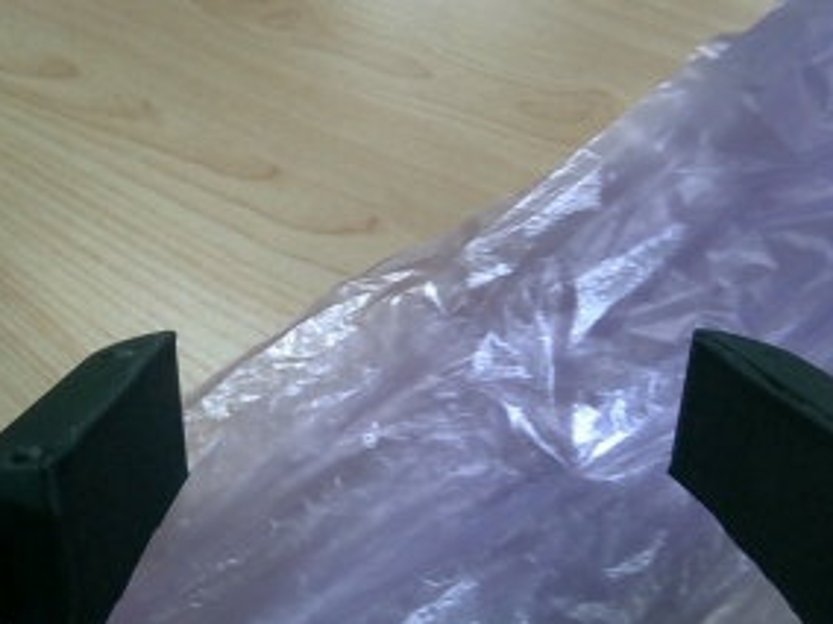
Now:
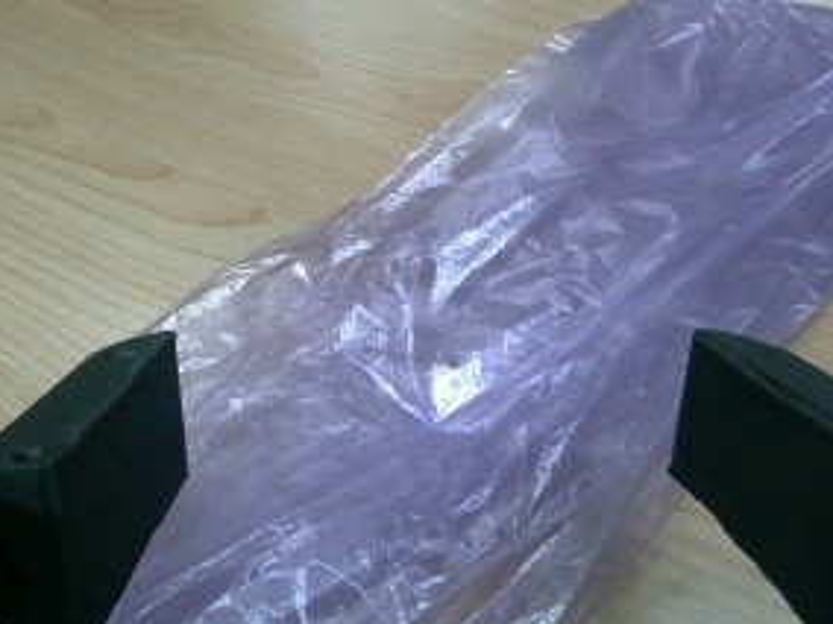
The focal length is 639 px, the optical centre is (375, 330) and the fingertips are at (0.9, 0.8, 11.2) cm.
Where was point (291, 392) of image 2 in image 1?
[425, 426]
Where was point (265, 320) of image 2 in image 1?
[393, 344]
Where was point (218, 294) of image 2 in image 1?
[340, 310]
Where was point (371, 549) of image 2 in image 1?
[529, 611]
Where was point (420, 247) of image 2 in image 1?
[561, 273]
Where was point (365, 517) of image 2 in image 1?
[516, 573]
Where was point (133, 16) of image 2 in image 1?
[234, 5]
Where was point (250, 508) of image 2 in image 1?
[392, 555]
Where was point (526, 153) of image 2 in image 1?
[677, 177]
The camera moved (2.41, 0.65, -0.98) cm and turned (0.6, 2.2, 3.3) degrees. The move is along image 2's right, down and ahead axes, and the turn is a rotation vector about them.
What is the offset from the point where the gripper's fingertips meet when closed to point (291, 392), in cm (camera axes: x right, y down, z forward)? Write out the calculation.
Match in image 1: (425, 426)
Lens distortion: small
Without the rotation = (425, 426) rotated by (-0.6, -2.2, -3.3) degrees = (406, 430)
Parallax in x = 406 - 291 = 115 px
Pixels from centre = 406 - 375 = 31 px
Depth = (focal length * move right - pixels from centre * move ahead) / parallax = (639 * 2.41 - 31 * (-0.98)) / 115 = (1539.99 - (-30.38)) / 115 = 1570.37 / 115 = 13.7 cm
Right of the camera = (x - centre x) * depth / focal length = (291 - 375) * 13.7 / 639 = -1.8 cm
Down from the camera = (y - centre y) * depth / focal length = (392 - 330) * 13.7 / 639 = 1.3 cm
From the fingertips = (right, down, depth) - fingertips = (-1.8, 1.3, 13.7) - (0.9, 0.8, 11.2) = (-2.7, 0.5, 2.5) cm
Is that point where the fingertips would close? no
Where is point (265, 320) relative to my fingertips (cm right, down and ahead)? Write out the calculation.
Match in image 1: (393, 344)
Lens distortion: small
Without the rotation = (393, 344) rotated by (-0.6, -2.2, -3.3) degrees = (369, 350)
Parallax in x = 369 - 265 = 104 px
Pixels from centre = 369 - 375 = -6 px
Depth = (focal length * move right - pixels from centre * move ahead) / parallax = (639 * 2.41 - (-6) * (-0.98)) / 104 = (1539.99 - 5.88) / 104 = 1534.11 / 104 = 14.8 cm
Right of the camera = (x - centre x) * depth / focal length = (265 - 375) * 14.8 / 639 = -2.5 cm
Down from the camera = (y - centre y) * depth / focal length = (320 - 330) * 14.8 / 639 = -0.2 cm
From the fingertips = (right, down, depth) - fingertips = (-2.5, -0.2, 14.8) - (0.9, 0.8, 11.2) = (-3.4, -1.0, 3.6) cm
Is that point where the fingertips would close? no
